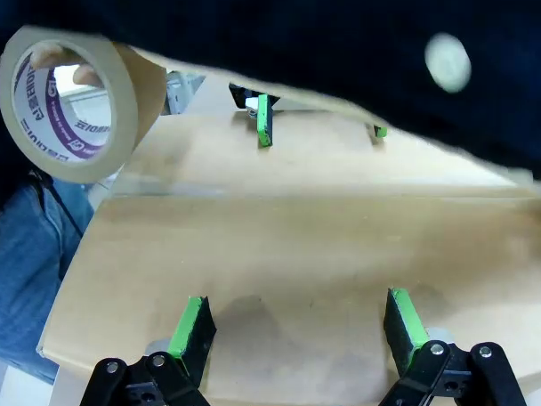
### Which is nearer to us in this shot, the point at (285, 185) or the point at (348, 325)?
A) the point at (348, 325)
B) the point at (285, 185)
A

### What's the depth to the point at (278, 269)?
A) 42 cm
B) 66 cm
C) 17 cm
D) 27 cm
C

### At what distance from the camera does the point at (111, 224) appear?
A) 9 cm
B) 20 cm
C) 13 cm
B

